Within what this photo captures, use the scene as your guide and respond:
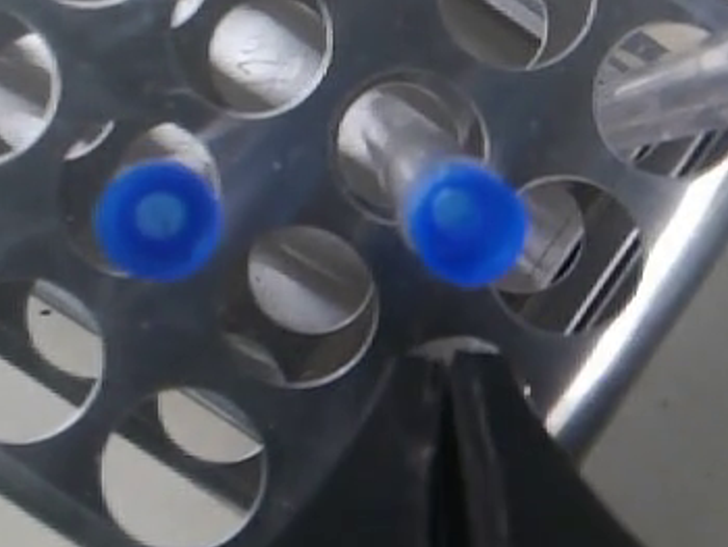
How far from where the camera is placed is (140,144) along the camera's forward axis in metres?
0.14

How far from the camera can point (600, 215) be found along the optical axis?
146 mm

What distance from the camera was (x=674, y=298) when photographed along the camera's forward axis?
0.14 m

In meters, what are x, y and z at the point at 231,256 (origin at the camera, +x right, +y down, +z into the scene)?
(-0.018, -0.002, 0.142)

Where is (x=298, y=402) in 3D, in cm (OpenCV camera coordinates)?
(-0.9, 1.7, 14.2)

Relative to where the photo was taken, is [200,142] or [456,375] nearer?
[456,375]

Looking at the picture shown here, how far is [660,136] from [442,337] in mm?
41

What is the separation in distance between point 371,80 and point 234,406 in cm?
4.8

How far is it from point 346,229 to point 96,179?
0.03 m

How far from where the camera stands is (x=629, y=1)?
135 mm

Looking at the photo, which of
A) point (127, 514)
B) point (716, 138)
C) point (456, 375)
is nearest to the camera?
point (456, 375)

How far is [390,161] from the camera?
13.6 centimetres

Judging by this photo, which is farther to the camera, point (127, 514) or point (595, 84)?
point (127, 514)

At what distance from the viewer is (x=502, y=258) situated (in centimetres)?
10.4

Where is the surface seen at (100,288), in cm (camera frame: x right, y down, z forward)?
(-3.5, 0.2, 14.2)

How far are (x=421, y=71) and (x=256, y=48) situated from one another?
78 mm

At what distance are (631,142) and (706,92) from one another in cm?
1.4

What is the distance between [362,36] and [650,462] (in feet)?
0.45

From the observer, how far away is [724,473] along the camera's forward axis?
9.15 inches

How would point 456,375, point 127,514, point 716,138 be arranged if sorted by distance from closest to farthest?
1. point 456,375
2. point 716,138
3. point 127,514

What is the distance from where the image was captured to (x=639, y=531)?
0.23m

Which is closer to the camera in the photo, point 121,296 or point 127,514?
point 121,296

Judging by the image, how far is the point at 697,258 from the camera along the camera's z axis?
138 mm
